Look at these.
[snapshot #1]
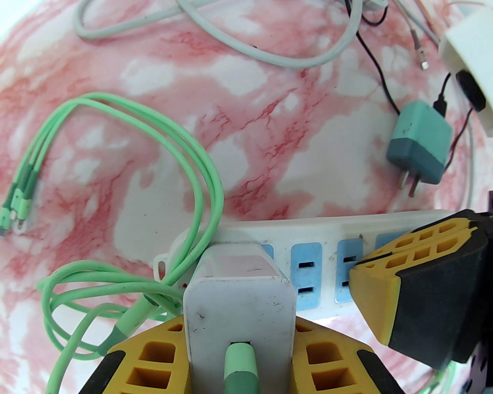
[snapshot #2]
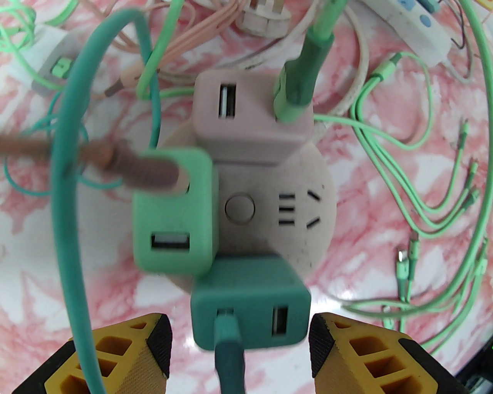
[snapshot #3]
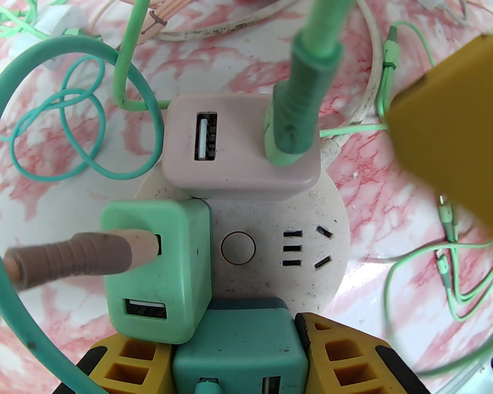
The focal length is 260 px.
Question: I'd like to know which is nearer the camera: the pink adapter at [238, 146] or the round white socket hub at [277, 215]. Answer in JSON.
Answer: {"value": "pink adapter"}

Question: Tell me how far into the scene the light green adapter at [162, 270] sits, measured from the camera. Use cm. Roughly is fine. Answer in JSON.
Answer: {"value_cm": 6}

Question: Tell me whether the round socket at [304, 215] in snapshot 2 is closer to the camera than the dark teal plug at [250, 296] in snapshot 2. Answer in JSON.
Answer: {"value": false}

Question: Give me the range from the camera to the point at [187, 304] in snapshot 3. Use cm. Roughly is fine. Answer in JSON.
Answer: {"value_cm": 6}

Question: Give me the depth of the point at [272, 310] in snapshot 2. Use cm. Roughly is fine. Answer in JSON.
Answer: {"value_cm": 8}

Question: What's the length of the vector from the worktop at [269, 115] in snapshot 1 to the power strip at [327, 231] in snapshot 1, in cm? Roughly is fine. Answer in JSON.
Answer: {"value_cm": 7}

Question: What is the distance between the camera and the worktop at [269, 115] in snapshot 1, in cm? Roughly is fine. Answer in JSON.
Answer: {"value_cm": 14}

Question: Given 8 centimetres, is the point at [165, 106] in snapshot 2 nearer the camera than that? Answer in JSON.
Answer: {"value": false}

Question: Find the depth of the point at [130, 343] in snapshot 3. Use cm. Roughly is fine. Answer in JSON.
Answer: {"value_cm": 6}

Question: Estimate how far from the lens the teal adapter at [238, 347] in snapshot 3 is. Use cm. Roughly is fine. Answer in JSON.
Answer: {"value_cm": 6}

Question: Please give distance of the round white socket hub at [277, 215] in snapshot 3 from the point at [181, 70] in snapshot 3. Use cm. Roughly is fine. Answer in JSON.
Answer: {"value_cm": 10}

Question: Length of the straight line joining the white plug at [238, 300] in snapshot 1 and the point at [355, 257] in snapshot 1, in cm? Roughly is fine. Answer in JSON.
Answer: {"value_cm": 8}

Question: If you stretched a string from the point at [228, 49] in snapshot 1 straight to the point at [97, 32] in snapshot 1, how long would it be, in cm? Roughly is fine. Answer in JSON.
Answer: {"value_cm": 9}

